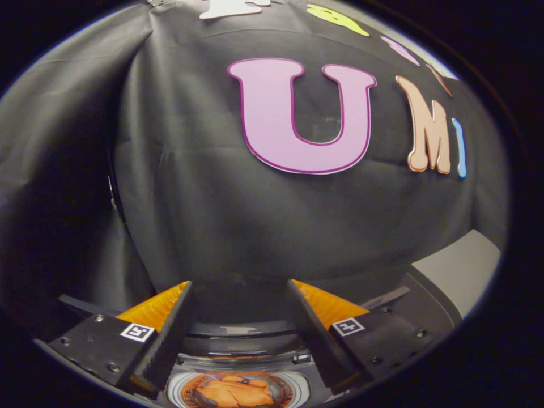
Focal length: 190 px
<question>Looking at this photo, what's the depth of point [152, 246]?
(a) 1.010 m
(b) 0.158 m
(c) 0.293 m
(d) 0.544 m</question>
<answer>c</answer>
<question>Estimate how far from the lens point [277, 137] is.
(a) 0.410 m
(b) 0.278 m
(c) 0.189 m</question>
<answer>b</answer>
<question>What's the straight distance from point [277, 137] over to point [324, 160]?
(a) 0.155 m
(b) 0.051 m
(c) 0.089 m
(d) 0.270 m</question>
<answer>c</answer>
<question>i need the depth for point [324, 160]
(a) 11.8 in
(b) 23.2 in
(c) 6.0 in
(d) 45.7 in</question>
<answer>a</answer>
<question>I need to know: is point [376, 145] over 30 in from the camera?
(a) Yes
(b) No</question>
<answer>b</answer>
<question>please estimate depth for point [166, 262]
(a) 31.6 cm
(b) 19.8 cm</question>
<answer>a</answer>
